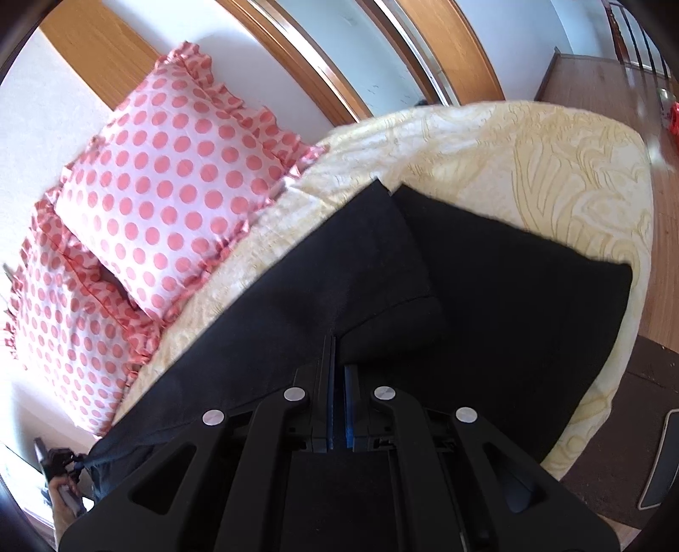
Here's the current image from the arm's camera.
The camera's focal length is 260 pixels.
How far does the camera sit from the pale yellow patterned bedspread seen at (530, 161)? A rough figure will do.
5 inches

How far does the camera sit from the pants seen at (487, 297)? A rough figure will do.
4 inches

How far does the camera sit from pixel (318, 190)? A rough figure will do.
12 inches

How far does the camera sit from pixel (520, 240)? A rough figure will do.
4 inches

How far does the camera sit from pixel (269, 474)? A rough figure will do.
2 inches

How far does the camera sit from pixel (209, 220)? A rough figure will do.
14 inches

What depth would a depth sensor at the camera report for pixel (498, 80)? A rough figure will do.
35 inches

Is pixel (236, 146) farther from the camera than pixel (498, 326)?
Yes

